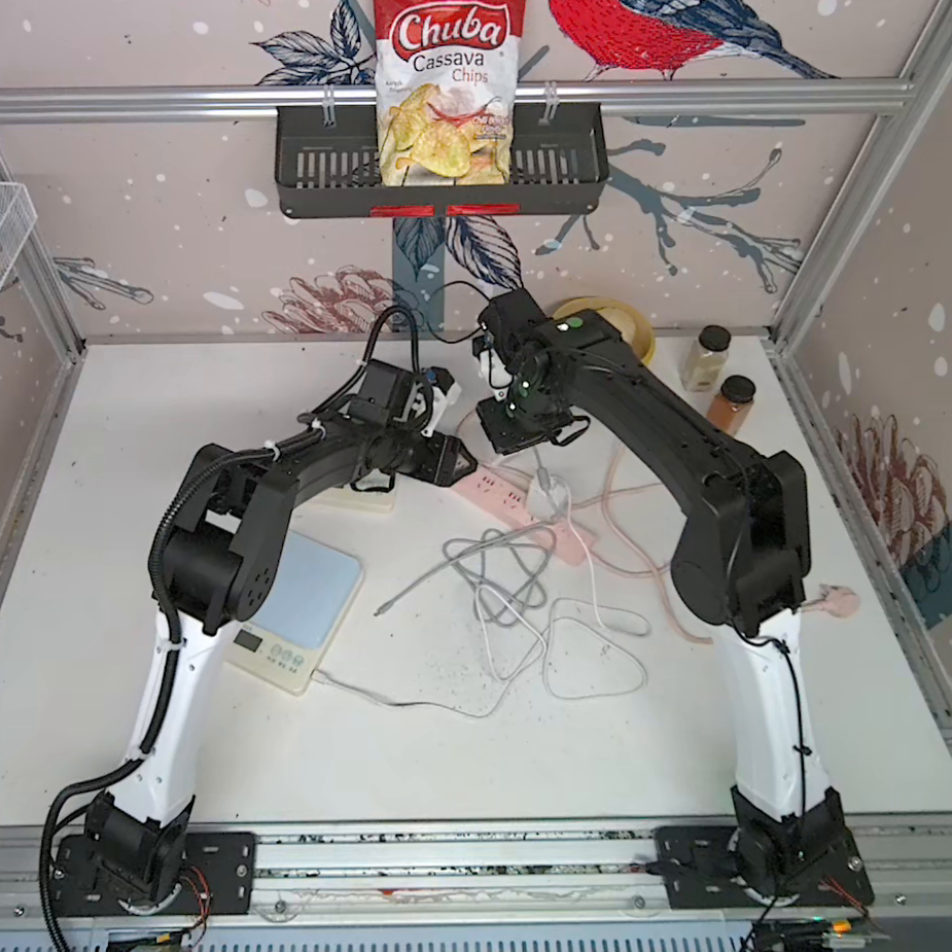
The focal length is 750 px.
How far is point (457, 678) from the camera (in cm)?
87.7
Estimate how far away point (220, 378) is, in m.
1.202
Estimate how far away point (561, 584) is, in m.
0.942
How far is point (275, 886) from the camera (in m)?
0.745
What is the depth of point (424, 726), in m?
0.844
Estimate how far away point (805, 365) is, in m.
1.252
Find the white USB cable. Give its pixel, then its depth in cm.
(496, 711), 85.3 cm
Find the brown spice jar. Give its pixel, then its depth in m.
(730, 409), 1.035 m
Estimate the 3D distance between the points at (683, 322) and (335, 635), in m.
0.777
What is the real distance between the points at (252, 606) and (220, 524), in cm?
7.7
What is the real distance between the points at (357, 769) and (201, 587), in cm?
35.7
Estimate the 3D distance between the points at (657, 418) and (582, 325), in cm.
13.0
